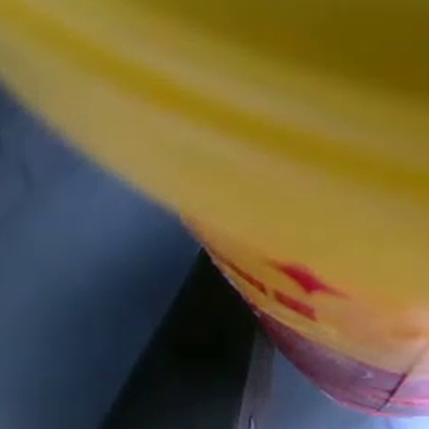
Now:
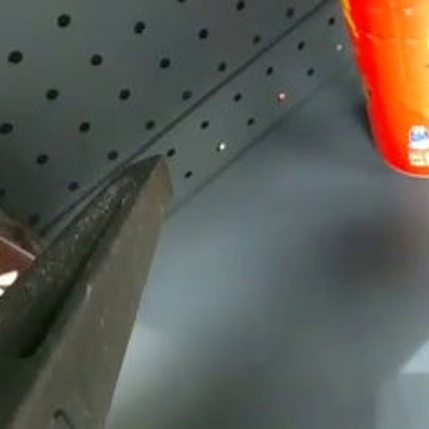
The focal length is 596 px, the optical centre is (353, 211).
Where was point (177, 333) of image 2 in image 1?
out of view
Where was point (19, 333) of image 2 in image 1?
on the gripper
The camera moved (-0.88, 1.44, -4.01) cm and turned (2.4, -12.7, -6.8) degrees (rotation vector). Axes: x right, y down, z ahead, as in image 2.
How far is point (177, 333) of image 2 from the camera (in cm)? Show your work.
In image 1: out of view, so can't triangulate
Depth by eye: about 32.0 cm
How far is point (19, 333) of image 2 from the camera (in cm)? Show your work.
In image 1: it moves with the camera, so can't triangulate
Depth by eye: about 8.2 cm
